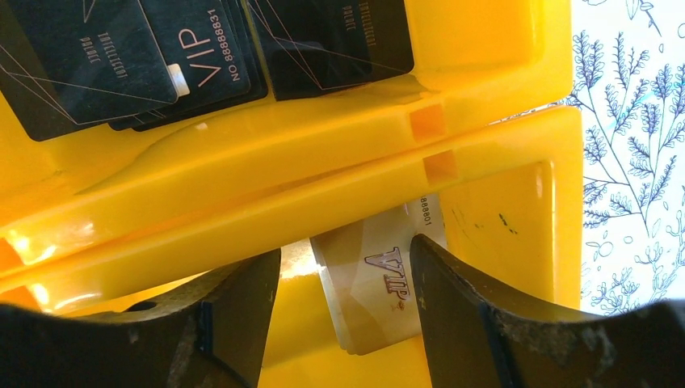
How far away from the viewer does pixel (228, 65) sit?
0.127 m
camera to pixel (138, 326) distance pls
0.050 m
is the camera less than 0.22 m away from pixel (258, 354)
yes
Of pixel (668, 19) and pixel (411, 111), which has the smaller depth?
pixel (411, 111)
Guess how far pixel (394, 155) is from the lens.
0.077 m
